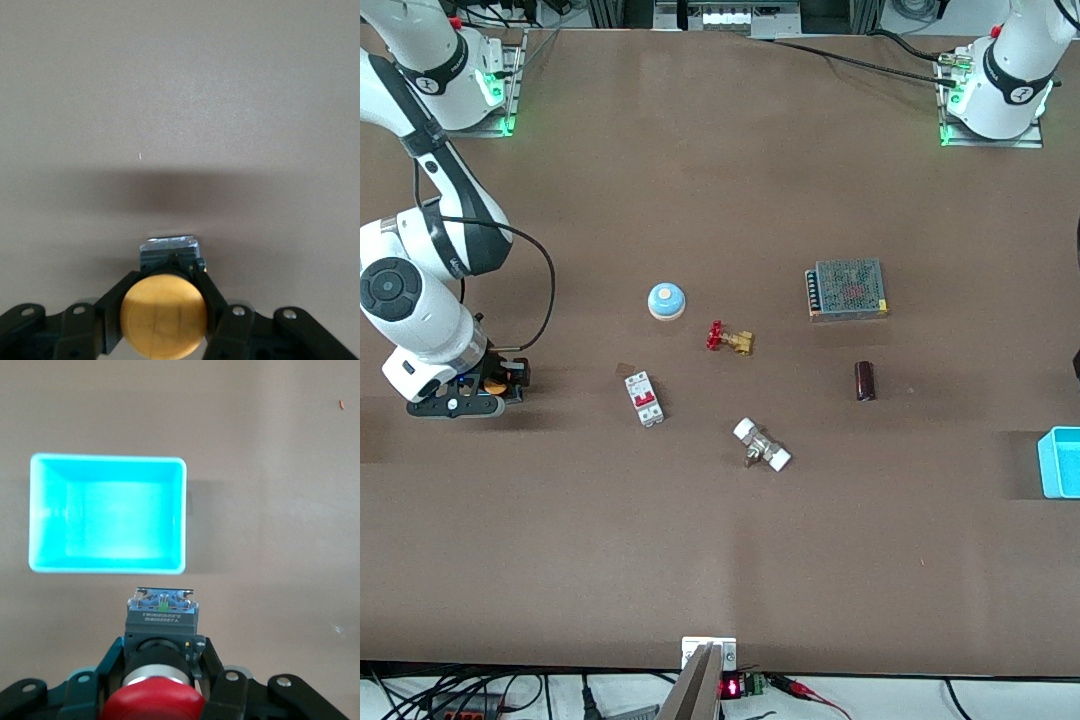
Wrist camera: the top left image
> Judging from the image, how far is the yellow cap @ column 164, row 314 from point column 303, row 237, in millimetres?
124 millimetres
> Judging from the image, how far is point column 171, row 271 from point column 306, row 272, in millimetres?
117 millimetres
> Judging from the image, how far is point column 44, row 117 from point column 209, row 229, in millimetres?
136 millimetres
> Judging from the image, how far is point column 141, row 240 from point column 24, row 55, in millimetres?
147 millimetres
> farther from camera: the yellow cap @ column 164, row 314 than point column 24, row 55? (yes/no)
No
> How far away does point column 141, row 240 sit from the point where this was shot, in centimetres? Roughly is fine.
20 centimetres
